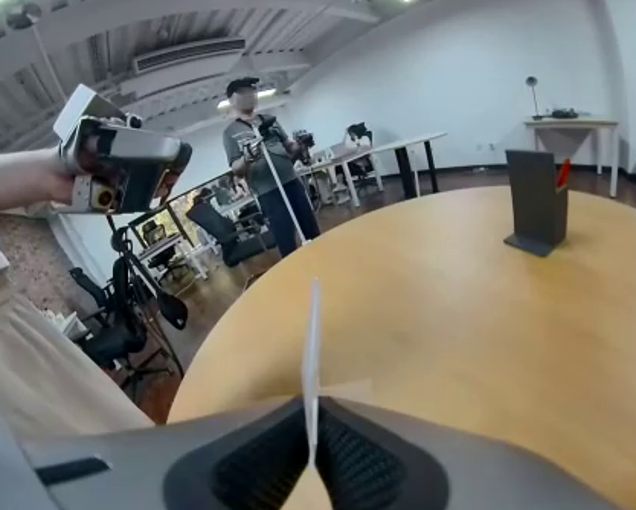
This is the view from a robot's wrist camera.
Q1. Depth reading at the point at (240, 278)?
A1. I'd estimate 9.2 feet.

Q2. Which one is closer to the lens, the point at (377, 318) or the point at (174, 89), in this image?
A2. The nearer one is the point at (377, 318).

Q3. camera to the point at (168, 280) distance pls
A3. Estimated at 14.0 feet.

Q4. what is distance of the point at (423, 362) to the camera
A4. Around 0.8 feet.

